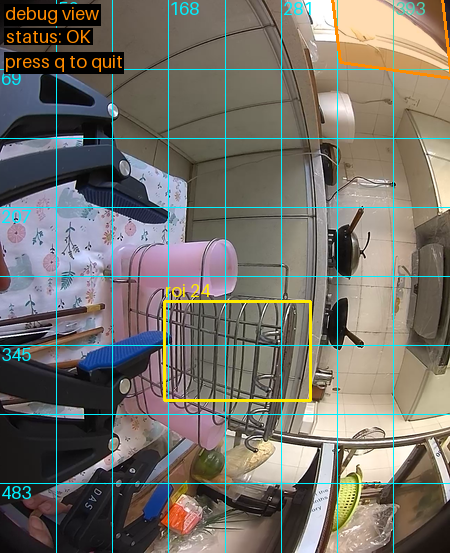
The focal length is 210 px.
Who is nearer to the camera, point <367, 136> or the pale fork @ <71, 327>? the pale fork @ <71, 327>
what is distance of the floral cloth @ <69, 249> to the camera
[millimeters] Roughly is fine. 209 millimeters
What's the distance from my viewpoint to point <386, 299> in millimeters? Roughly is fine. 1169 millimeters
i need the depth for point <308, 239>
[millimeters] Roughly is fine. 904 millimeters
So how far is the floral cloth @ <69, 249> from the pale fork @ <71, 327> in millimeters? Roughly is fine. 97 millimeters
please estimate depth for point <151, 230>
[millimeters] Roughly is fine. 336 millimeters
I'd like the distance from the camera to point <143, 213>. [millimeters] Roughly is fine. 97 millimeters
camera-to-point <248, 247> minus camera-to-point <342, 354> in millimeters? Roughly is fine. -268 millimeters
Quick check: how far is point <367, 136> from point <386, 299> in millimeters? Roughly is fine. 1304 millimeters
